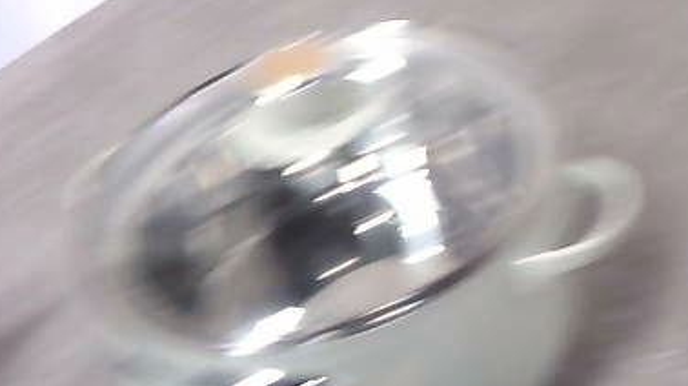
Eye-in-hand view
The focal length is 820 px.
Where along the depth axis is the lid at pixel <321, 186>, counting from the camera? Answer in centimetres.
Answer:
Approximately 51.1 cm
